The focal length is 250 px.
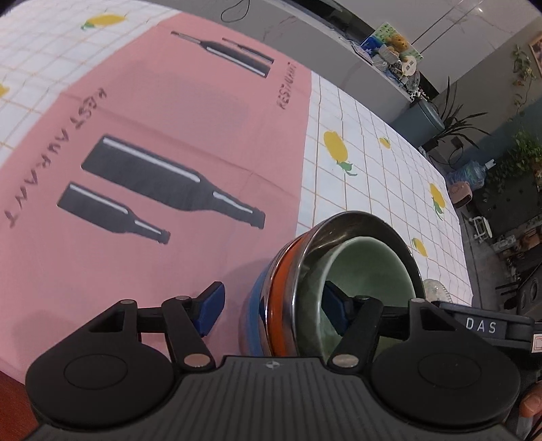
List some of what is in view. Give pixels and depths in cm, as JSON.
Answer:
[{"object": "green bowl", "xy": [369, 267], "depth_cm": 16.2}, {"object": "tablecloth", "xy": [372, 152], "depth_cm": 41.9}]

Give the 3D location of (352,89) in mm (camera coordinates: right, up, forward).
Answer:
(513, 873, 1395)

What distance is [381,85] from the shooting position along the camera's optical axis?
132.3 centimetres

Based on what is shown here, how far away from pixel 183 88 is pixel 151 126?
0.08 meters

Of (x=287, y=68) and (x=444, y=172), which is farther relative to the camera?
(x=444, y=172)

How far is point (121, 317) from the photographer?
80 millimetres

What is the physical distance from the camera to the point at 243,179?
0.25 m

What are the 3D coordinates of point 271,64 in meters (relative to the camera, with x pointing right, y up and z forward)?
(-0.001, 0.282, 0.377)

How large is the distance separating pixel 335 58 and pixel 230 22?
2.119 feet

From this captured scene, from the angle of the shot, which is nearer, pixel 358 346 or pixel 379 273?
pixel 358 346

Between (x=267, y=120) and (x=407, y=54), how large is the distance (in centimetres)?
166.4

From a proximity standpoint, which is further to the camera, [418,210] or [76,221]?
[418,210]

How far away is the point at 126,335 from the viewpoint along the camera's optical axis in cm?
6.4

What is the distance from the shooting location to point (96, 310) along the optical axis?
0.451 feet

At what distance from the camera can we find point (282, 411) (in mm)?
43

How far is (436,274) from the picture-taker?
383 mm

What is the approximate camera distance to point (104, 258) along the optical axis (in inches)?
6.09

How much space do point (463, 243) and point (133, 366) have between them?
2363 millimetres
